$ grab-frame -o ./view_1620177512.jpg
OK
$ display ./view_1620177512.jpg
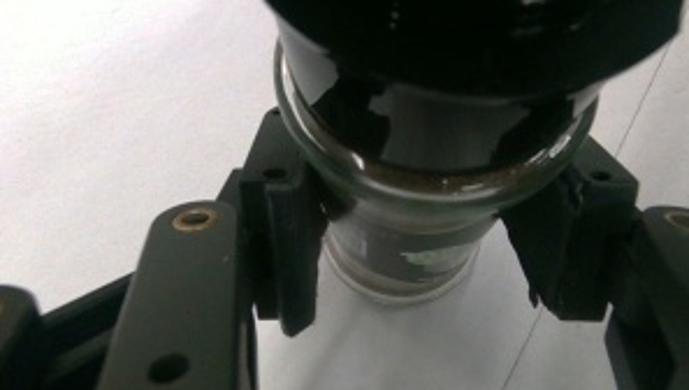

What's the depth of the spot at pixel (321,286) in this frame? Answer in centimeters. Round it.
about 13 cm
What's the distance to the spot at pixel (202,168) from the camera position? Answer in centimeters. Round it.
about 15 cm
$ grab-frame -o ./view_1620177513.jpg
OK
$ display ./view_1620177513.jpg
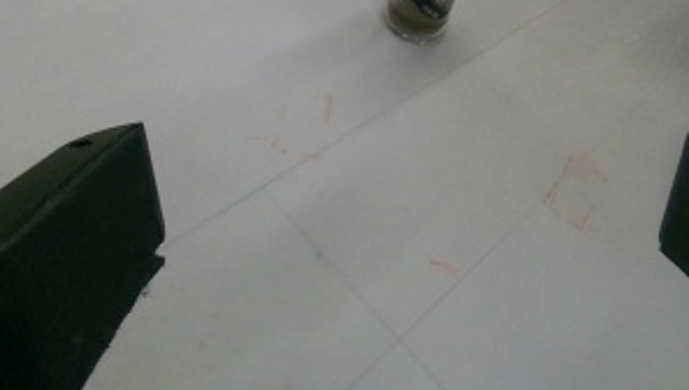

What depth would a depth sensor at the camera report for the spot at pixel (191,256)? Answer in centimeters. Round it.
about 21 cm
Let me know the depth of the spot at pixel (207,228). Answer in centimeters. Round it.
about 22 cm
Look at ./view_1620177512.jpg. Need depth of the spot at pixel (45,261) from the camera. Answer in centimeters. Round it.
about 14 cm
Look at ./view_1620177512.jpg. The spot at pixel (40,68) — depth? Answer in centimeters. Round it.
about 16 cm
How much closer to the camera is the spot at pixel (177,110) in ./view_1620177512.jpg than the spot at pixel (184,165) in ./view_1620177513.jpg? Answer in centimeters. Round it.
8 cm
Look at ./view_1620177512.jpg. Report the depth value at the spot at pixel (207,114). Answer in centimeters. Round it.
about 15 cm
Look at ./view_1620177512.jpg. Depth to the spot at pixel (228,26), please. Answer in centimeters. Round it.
about 17 cm
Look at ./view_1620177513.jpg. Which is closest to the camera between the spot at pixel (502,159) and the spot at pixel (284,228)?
the spot at pixel (284,228)
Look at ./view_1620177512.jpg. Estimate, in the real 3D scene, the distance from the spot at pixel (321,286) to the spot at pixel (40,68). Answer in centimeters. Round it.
about 11 cm
